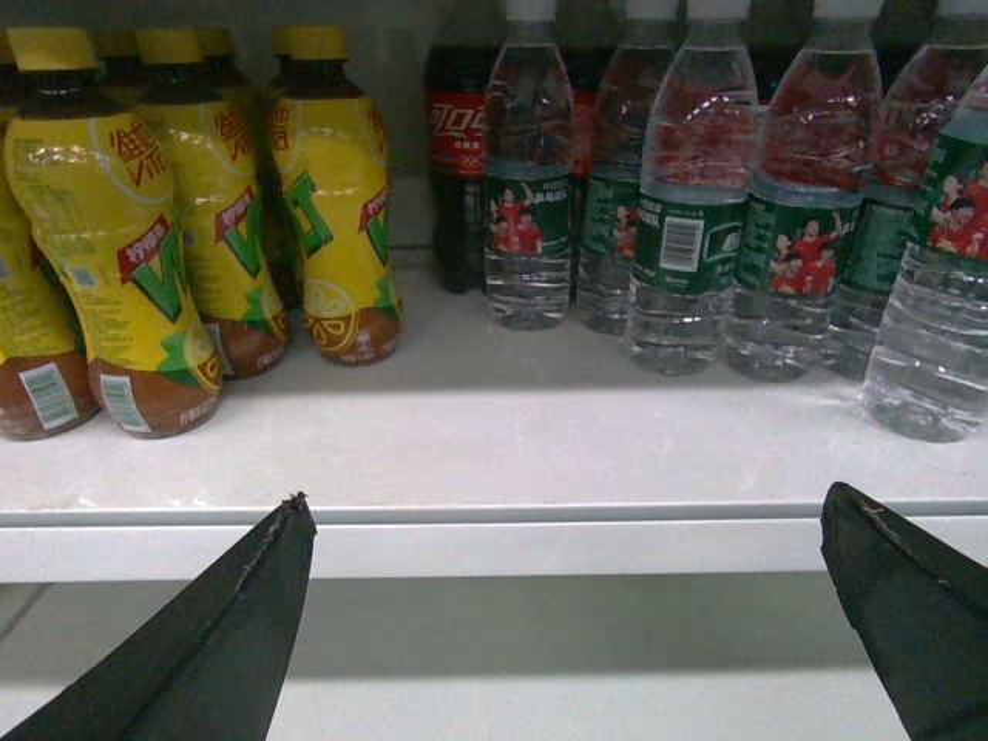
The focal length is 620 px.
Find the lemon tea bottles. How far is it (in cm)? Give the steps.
Position in the image: (116, 247)
Opposite edges: (41, 252), (173, 200)
Apparent span = √((173 − 41)² + (252 − 200)²) = 142 px
Physical span ≈ 6.5 cm
Distance = focal length × physical span ÷ apparent span = 620 × 6.5 ÷ 142 = 28.4 cm
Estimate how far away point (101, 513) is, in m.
0.304
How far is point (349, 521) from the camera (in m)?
0.309
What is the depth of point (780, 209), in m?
0.350
